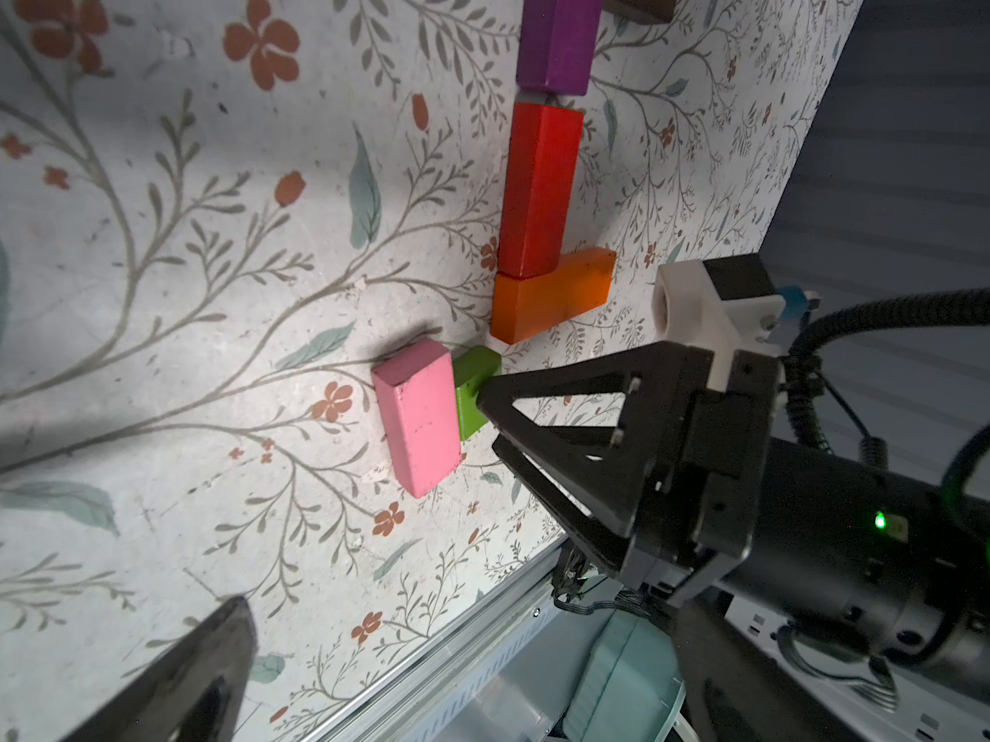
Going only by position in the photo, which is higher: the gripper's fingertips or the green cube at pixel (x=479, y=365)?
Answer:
the green cube at pixel (x=479, y=365)
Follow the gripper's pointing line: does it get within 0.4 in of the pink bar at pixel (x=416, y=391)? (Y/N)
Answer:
N
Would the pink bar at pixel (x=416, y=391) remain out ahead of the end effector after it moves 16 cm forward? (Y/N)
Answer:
N
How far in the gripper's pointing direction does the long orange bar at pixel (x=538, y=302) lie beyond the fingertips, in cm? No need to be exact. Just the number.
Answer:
13
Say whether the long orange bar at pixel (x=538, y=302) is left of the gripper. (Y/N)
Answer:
N
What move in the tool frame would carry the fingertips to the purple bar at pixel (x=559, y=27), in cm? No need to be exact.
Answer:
3 right / 12 up / 11 forward
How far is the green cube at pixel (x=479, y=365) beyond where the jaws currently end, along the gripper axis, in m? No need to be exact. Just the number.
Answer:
0.11
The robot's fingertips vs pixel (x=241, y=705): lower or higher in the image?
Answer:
higher
